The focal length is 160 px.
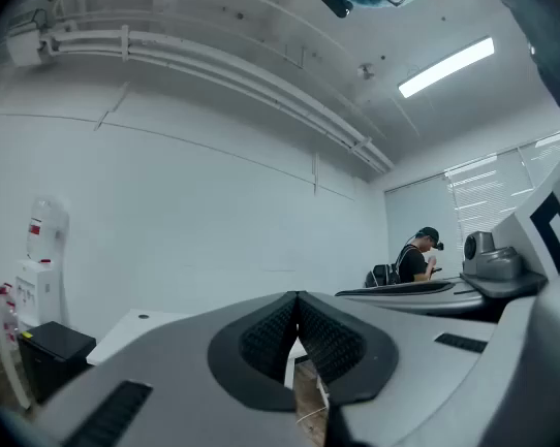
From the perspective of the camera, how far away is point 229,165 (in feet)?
4.585

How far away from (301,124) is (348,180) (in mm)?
1119

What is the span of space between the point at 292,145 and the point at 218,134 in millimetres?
904

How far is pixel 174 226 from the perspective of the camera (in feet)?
3.648

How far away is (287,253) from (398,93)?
2.677 metres

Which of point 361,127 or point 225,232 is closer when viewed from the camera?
point 225,232

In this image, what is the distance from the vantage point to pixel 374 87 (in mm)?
1563

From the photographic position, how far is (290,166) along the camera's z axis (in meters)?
1.742

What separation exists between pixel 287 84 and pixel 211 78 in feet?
2.350

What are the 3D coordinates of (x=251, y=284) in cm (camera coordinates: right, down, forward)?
(-25.4, 53.8, 133.9)

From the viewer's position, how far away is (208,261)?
120.3 cm

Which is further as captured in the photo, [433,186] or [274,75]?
[433,186]

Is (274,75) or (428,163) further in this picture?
(428,163)

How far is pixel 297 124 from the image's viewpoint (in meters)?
1.940

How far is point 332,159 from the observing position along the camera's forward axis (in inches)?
84.71

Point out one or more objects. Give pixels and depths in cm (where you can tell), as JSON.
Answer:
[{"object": "person", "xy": [420, 257], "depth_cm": 102.2}, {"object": "lid", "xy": [142, 315]}]

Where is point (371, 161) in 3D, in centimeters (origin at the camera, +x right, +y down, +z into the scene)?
(139.0, -94.8, 204.6)

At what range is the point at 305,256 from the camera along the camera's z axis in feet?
5.382
